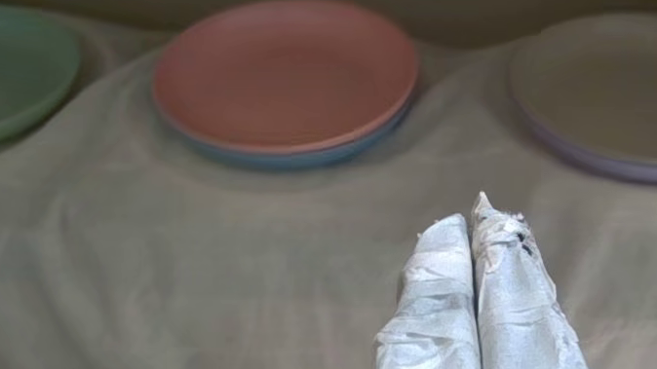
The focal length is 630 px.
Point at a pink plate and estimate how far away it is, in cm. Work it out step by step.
Position in the image: (284, 78)
Edges: (154, 76), (416, 76)
Size in the image = 416 - 154 = 262 px
Physical size ~ 19.2 cm
Distance from the camera = focal length * physical size / size in the image = 630 * 19.2 / 262 = 46.2 cm
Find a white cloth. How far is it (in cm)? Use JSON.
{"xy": [97, 302], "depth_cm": 42.3}
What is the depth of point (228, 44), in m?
0.512
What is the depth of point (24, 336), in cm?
44.2
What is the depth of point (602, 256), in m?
0.416
